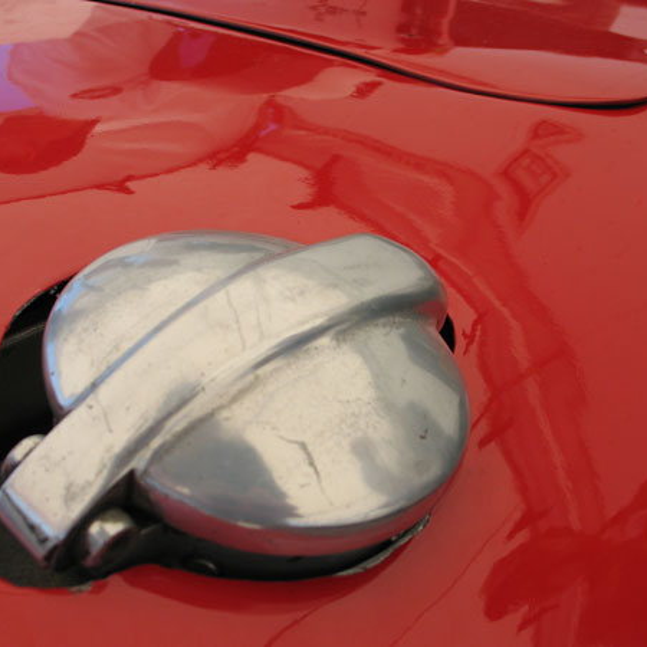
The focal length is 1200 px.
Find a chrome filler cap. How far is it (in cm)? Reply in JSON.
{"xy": [239, 400], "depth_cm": 29.0}
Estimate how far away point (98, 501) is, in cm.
27.9
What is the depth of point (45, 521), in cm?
27.8
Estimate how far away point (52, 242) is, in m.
0.370
